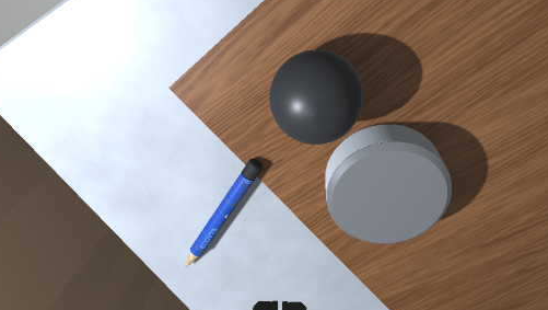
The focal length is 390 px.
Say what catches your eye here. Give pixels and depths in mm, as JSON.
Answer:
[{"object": "can", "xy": [386, 184], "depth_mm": 256}, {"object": "marker", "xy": [224, 209], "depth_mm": 308}, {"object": "ball", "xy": [316, 96], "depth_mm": 211}]

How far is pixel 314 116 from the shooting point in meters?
0.21

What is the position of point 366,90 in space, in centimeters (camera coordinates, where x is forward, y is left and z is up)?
(26.3, -6.3, 4.3)

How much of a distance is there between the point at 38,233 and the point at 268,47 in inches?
20.61

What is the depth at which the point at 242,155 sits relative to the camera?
29.6cm

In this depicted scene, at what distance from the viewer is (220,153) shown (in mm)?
300

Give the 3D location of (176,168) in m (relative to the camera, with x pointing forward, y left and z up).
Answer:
(0.310, 0.076, -0.010)

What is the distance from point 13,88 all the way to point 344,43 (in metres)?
0.23

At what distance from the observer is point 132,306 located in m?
0.69

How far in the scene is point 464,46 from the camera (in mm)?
244

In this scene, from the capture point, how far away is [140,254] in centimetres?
35.9

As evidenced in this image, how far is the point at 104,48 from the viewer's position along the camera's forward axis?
0.881ft

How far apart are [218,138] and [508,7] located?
20.6 cm

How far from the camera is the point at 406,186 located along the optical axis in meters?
0.26
